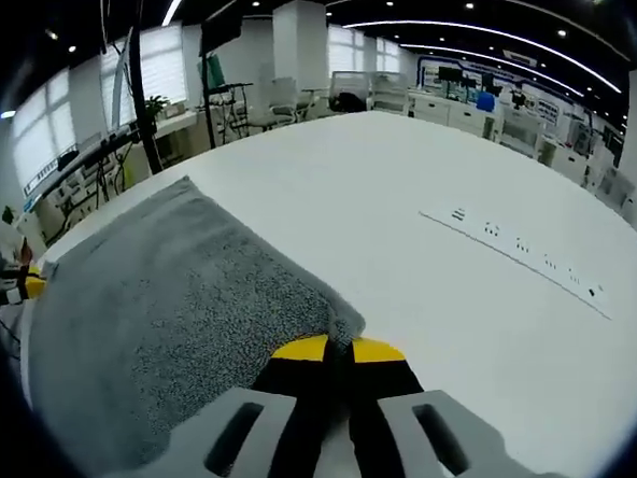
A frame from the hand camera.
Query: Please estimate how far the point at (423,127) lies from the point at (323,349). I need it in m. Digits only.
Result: 0.681
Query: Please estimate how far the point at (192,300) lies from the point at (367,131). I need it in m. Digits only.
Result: 0.498
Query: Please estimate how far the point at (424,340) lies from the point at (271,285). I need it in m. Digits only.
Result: 0.104
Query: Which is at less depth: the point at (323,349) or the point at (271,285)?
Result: point at (323,349)
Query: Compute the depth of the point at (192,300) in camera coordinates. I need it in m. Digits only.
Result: 0.141
